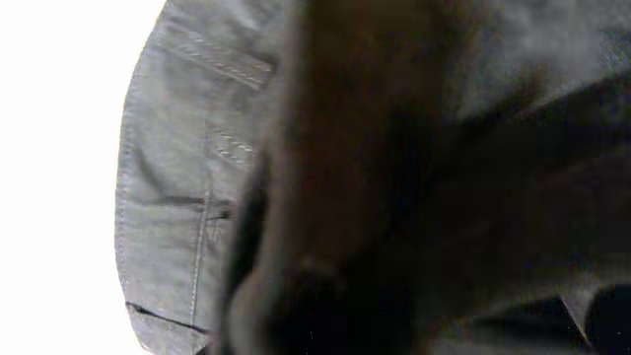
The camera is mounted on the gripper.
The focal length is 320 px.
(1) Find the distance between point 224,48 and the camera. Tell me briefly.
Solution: From the lens, point 224,48 is about 17.2 centimetres away.
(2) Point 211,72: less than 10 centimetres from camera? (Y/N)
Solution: N
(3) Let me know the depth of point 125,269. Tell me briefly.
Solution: Looking through the camera, point 125,269 is about 20.2 centimetres away.
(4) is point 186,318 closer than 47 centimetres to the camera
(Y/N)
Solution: Y
